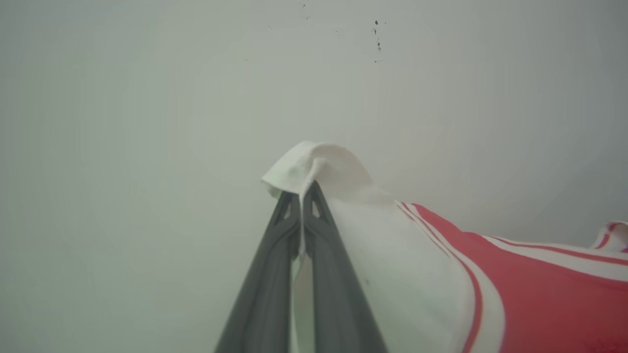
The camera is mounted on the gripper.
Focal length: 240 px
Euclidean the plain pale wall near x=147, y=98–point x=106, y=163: 12 cm.
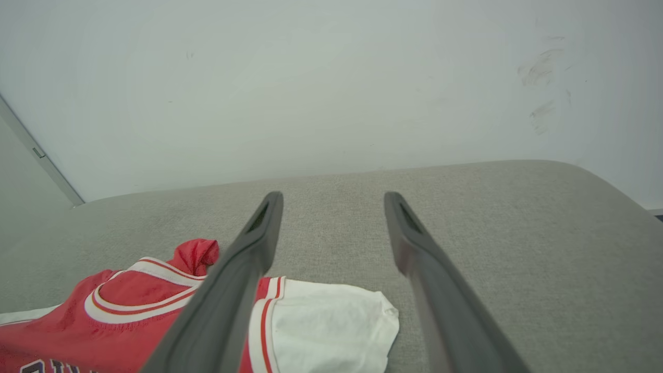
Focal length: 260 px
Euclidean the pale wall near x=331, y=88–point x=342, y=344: 51 cm.
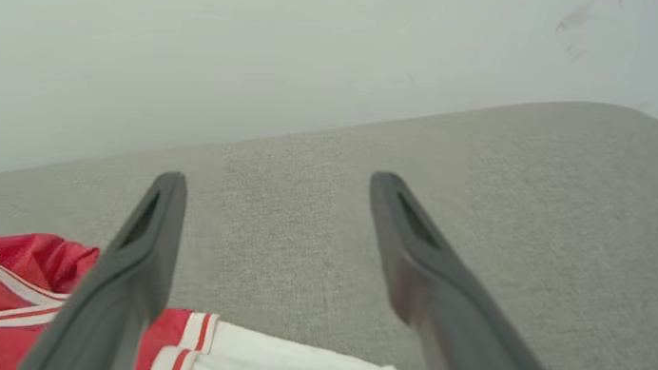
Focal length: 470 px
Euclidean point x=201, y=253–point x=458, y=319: 28 cm.
